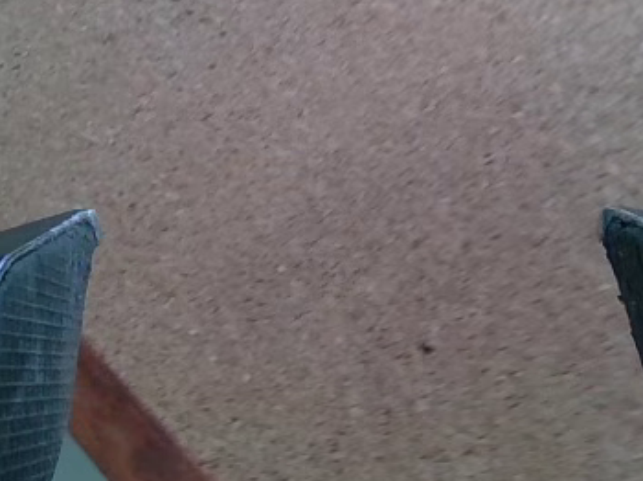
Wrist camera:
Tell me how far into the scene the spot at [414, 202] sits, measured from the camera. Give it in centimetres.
About 19.4 centimetres
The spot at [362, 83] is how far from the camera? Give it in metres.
About 0.215 metres
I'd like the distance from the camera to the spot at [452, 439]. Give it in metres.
About 0.165 metres
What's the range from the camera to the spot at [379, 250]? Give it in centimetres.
About 18.9 centimetres
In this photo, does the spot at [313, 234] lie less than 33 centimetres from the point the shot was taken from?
Yes
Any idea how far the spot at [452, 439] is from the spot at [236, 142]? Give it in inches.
About 4.1 inches
